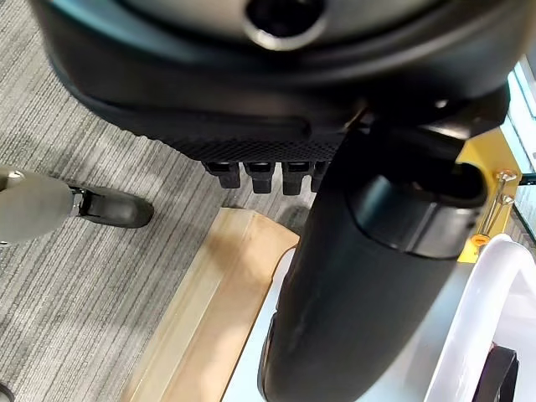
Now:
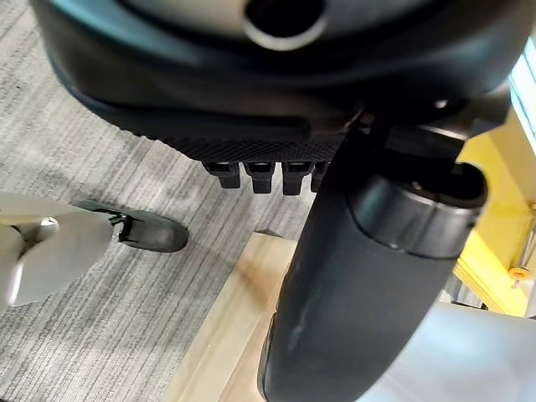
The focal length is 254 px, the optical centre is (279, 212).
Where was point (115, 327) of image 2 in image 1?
[84, 300]
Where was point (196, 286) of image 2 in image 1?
[164, 260]
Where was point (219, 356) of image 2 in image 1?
[185, 323]
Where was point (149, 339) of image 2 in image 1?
[119, 312]
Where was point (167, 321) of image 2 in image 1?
[137, 294]
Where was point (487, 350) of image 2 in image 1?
hidden
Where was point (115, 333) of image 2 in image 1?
[84, 307]
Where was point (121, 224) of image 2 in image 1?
[81, 196]
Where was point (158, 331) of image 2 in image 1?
[128, 304]
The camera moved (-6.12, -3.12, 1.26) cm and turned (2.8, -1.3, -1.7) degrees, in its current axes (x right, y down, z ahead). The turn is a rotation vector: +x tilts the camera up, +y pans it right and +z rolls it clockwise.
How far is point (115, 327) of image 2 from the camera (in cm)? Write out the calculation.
Match in image 1: (84, 300)
Lens distortion: small
With the camera's turn undone = (84, 300) rotated by (-2.8, 1.3, 1.7) degrees = (87, 307)
Shift in x = 87 - 115 = -28 px
Pixels from centre = 87 - 279 = -192 px
Depth = (focal length × move right - pixels from centre × move ahead) / shift = (254 × (-6.12) - (-192) × 1.26) / (-28) = (-1554.48 - (-241.92)) / (-28) = -1312.56 / (-28) = 46.9 cm
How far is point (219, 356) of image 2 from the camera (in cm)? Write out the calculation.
Match in image 1: (185, 323)
Lens distortion: small
With the camera's turn undone = (185, 323) rotated by (-2.8, 1.3, 1.7) degrees = (186, 334)
Shift in x = 186 - 219 = -33 px
Pixels from centre = 186 - 279 = -93 px
Depth = (focal length × move right - pixels from centre × move ahead) / shift = (254 × (-6.12) - (-93) × 1.26) / (-33) = (-1554.48 - (-117.18)) / (-33) = -1437.3 / (-33) = 43.6 cm
